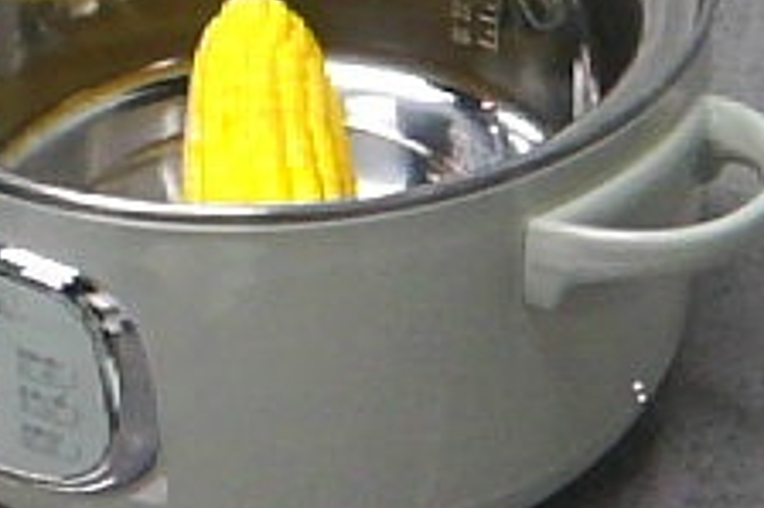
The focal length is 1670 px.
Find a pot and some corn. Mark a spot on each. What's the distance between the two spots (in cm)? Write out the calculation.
Pot: at (315, 386), depth ≈ 39.6 cm
Corn: at (260, 131), depth ≈ 47.7 cm
Gap in the image plane ≈ 7.2 cm
Depth gap = 47.7 - 39.6 = 8.1 cm
Straight-line distance = √(gap in the image plane² + depth gap²) = √(7.2² + 8.1²) = 10.8 cm
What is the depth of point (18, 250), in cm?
39.4
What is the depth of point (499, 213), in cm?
37.8
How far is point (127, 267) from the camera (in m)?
0.382
